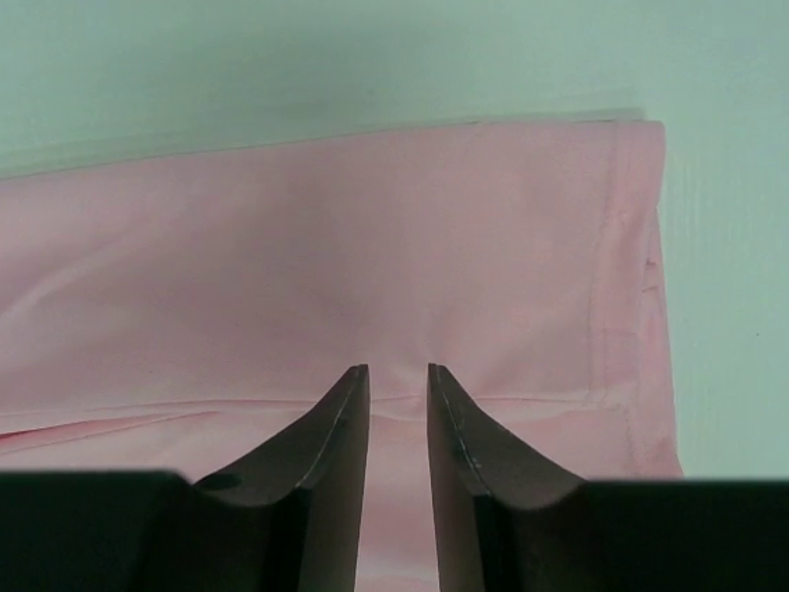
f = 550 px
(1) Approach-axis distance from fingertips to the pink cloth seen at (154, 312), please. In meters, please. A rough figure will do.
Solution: around 0.05 m
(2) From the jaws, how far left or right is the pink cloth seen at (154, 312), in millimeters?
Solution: left by 95 mm
